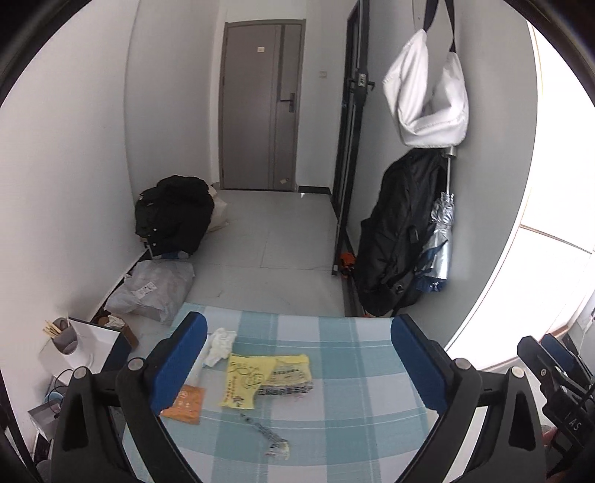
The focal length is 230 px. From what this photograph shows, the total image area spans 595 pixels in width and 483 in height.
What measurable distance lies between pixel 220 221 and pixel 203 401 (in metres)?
1.406

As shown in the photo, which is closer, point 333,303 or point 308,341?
point 308,341

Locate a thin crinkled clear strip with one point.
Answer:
[266,435]

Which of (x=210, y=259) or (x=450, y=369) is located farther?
(x=210, y=259)

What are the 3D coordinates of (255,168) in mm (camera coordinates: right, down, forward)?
(-447, -918, 2331)

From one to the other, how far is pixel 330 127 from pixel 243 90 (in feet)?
3.235

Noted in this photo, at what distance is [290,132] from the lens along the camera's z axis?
211.4cm

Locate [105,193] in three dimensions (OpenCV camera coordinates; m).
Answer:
(-0.897, -0.286, 0.768)

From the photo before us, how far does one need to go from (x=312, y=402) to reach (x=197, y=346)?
265 mm

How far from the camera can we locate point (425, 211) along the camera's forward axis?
445mm

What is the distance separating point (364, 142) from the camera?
106.2 centimetres

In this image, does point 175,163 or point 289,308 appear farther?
point 175,163

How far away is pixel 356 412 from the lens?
26.6cm

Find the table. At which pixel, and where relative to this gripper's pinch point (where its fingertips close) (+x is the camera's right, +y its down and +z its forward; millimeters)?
[335,375], offset (60, 156, 189)

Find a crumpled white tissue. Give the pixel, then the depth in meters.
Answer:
(219, 344), 0.320 meters

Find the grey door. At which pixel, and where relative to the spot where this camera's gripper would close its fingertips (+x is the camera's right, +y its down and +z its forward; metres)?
[260, 104], offset (-0.367, -1.551, 1.822)

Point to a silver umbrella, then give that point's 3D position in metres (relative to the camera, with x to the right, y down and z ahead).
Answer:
[439, 242], at (0.299, -0.025, 0.417)

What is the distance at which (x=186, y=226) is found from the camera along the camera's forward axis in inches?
40.02

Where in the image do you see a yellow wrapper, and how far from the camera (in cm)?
[247, 379], 28.8 cm

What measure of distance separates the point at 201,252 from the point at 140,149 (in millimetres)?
751

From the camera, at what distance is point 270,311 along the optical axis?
98.8cm

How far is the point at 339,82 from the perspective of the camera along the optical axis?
178.8 centimetres

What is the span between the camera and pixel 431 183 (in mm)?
426
